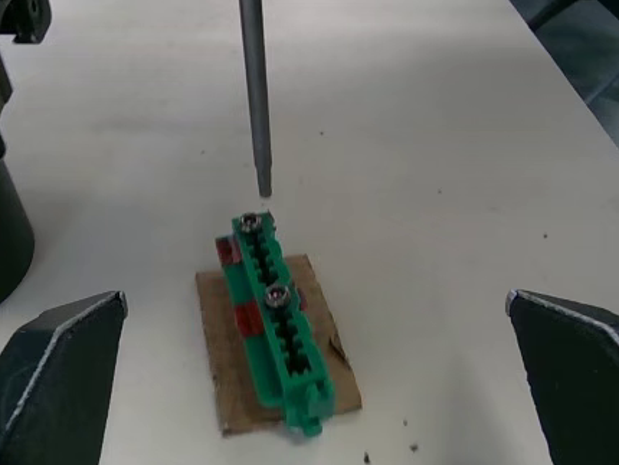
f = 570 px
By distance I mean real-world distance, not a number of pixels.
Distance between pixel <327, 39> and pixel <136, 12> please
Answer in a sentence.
That's roughly 75 mm.
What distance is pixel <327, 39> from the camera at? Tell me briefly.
About 213 mm.
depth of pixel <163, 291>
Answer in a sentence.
The depth is 126 mm.
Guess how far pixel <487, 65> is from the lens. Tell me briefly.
207 mm.
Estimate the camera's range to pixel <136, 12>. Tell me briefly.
Roughly 219 mm.
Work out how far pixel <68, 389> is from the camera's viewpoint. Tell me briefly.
72 mm from the camera.
